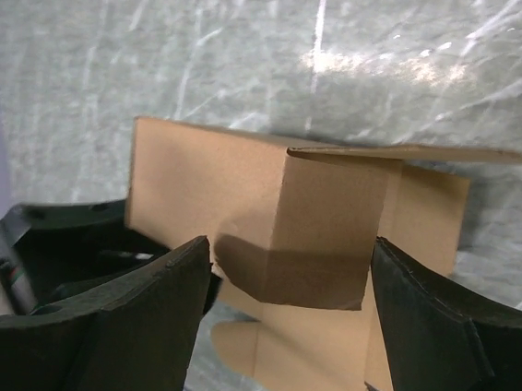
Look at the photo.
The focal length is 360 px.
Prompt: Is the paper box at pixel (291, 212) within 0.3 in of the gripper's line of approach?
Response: No.

